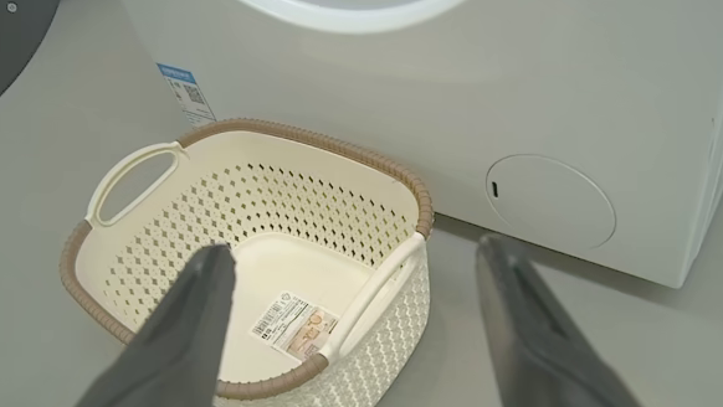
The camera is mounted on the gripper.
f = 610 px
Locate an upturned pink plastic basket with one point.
not in the image

Compute the depth of the point at (588, 233) in camera coordinates. Give it in inches.
about 20.5 inches

Point to a cream basket.
(379, 331)

